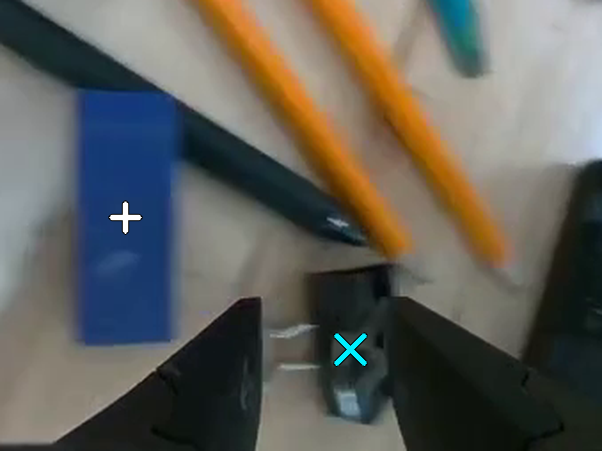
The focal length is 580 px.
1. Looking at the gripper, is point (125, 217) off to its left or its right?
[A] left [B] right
A
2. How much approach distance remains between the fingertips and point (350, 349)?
0.6 inches
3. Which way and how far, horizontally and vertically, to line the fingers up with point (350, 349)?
right by 0.2 inches and down by 0.5 inches
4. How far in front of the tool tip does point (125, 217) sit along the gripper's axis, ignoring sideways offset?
0.3 inches
